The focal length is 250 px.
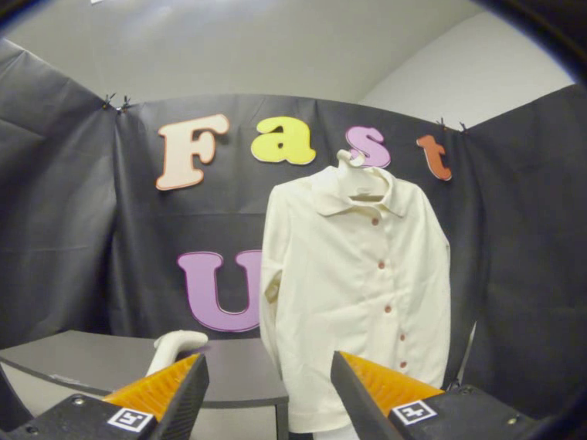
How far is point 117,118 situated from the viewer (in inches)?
29.23

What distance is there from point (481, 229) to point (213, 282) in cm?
118.0

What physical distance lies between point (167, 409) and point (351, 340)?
397 millimetres

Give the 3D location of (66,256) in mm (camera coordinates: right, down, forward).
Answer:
(-605, 88, 467)

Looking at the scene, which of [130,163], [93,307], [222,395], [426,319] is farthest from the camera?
[130,163]

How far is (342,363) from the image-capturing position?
12.1 centimetres

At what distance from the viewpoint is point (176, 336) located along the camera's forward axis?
36.2cm

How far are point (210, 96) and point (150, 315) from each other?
98.4 cm

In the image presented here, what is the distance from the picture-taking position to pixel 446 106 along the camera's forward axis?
1.256 m

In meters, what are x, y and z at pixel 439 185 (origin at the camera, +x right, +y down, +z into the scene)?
(0.678, -0.203, 1.028)

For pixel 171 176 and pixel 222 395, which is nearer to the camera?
pixel 222 395

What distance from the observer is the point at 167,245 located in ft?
2.332

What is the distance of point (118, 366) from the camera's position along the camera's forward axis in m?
0.269

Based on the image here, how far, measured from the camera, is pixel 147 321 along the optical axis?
2.058 feet

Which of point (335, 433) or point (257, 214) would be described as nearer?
point (335, 433)

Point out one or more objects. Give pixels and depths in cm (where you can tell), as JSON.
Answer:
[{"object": "pale hanger", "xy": [358, 175]}, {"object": "grey table", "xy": [80, 360], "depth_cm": 24.5}]

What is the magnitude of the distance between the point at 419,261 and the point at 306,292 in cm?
26.6

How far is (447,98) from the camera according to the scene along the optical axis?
1230 millimetres
